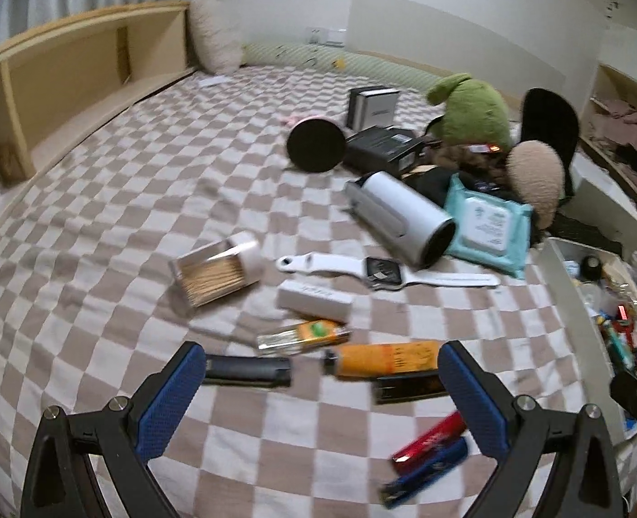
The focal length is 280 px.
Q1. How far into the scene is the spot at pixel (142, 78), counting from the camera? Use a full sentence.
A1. The z-distance from the camera to the spot at pixel (142, 78) is 73.3 cm.

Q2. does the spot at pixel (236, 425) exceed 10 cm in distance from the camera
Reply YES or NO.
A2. YES

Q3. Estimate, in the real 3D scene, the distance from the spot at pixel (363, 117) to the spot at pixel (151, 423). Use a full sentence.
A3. The segment joining the spot at pixel (363, 117) and the spot at pixel (151, 423) has a length of 58.7 cm.

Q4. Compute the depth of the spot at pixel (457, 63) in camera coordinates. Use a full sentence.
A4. The distance from the camera to the spot at pixel (457, 63) is 92.5 cm.

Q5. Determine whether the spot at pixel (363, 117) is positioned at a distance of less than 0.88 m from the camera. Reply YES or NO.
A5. YES

